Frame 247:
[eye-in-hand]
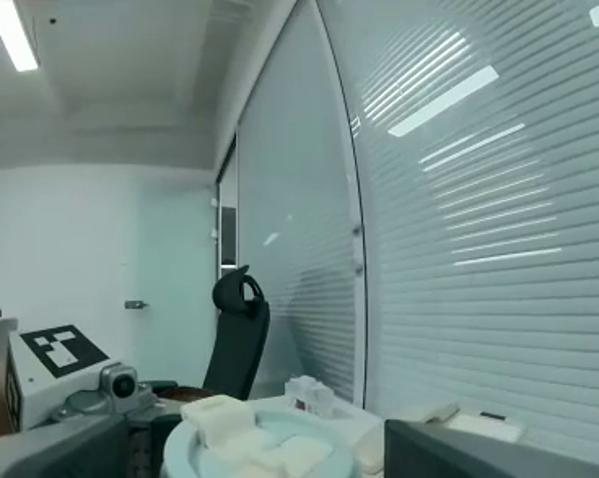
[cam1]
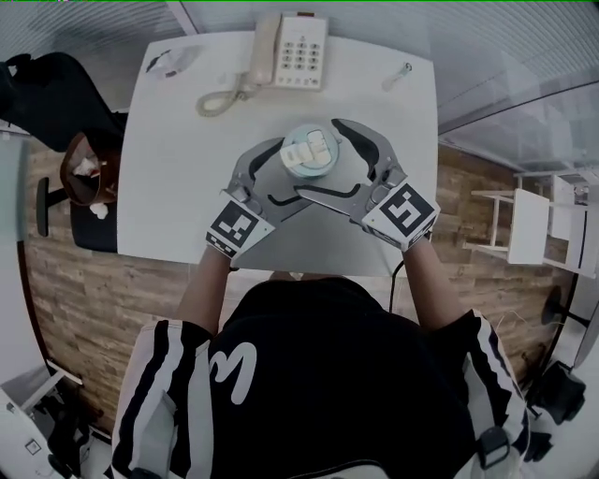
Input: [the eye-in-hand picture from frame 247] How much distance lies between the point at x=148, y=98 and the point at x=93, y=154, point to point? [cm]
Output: It's about 96cm.
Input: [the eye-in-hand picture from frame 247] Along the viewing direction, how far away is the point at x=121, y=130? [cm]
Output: Roughly 230cm from the viewpoint.
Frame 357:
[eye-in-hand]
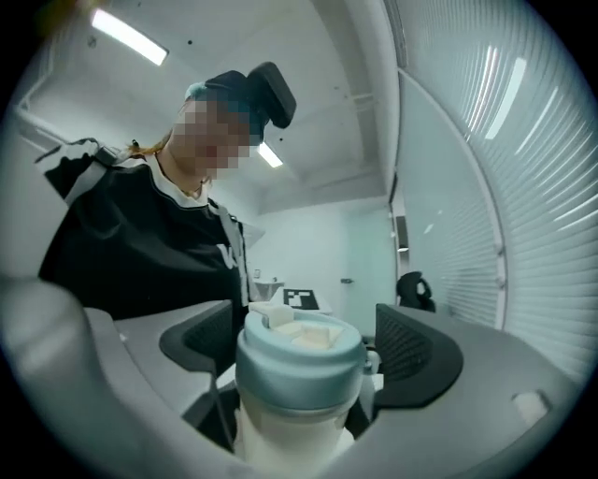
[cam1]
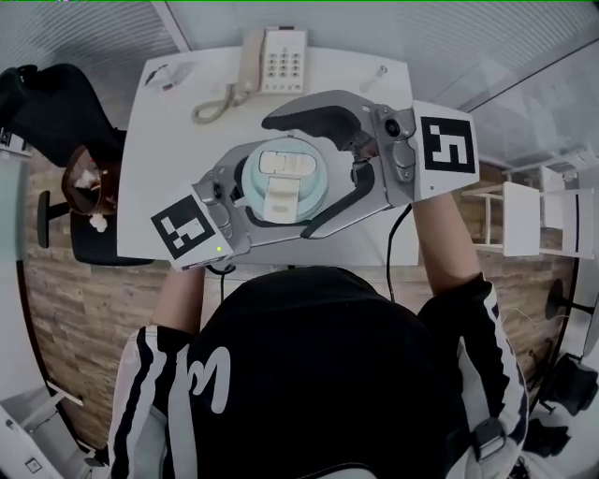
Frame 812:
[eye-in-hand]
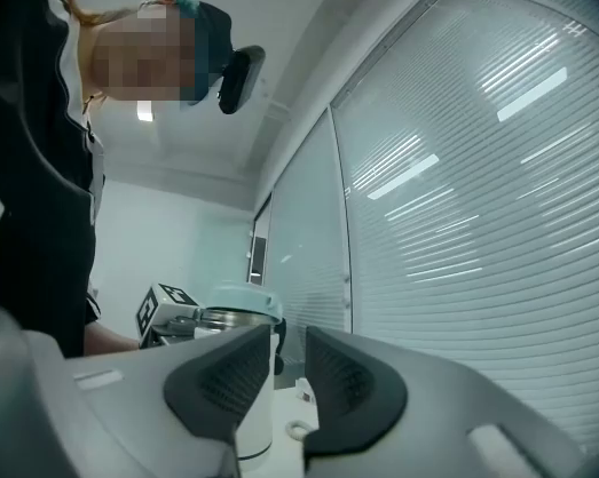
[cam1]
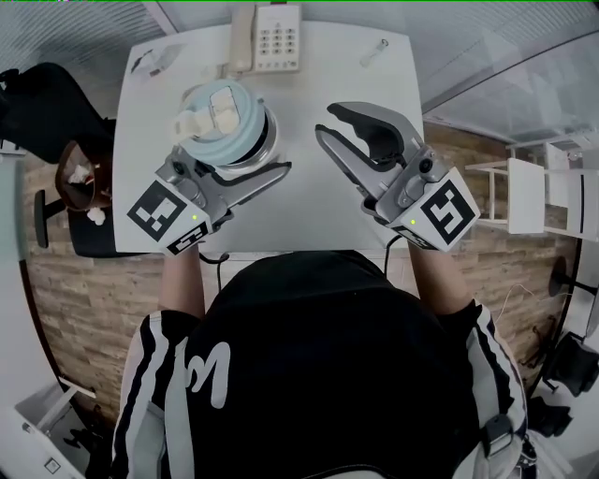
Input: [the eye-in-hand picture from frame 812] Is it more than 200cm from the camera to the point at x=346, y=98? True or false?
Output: False
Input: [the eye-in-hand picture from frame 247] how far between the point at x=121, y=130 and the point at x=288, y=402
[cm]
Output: Around 309cm.
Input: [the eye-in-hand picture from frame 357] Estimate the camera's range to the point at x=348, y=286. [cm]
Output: Looks like 217cm.
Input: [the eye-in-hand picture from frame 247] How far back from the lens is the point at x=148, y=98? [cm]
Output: Estimated at 252cm.
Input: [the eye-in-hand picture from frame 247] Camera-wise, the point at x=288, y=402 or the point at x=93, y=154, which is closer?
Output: The point at x=288, y=402, by the look of it.
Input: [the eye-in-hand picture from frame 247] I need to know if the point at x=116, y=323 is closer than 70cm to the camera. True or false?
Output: False
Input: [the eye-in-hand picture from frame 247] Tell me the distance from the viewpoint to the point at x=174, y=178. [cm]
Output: It's roughly 241cm from the lens.
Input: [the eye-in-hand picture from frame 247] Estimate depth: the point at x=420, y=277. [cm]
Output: About 46cm.
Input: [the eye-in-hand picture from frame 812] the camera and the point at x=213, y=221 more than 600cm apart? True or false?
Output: False
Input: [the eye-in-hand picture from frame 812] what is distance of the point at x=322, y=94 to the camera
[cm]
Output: The camera is 123cm from the point at x=322, y=94.
